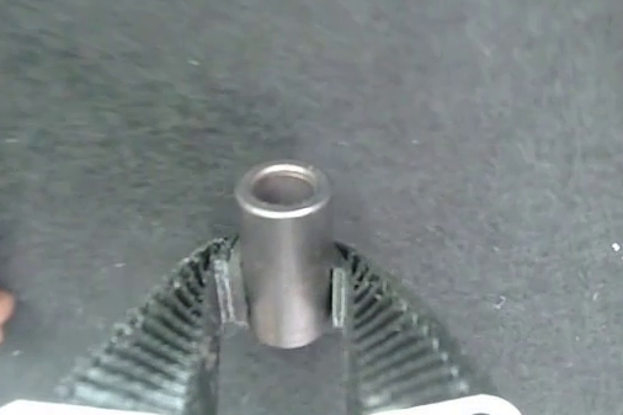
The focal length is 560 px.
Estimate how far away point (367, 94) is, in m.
0.12
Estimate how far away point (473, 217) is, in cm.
13.5
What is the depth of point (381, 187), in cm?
13.3
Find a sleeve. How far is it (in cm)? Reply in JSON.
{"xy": [281, 229], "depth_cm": 10.4}
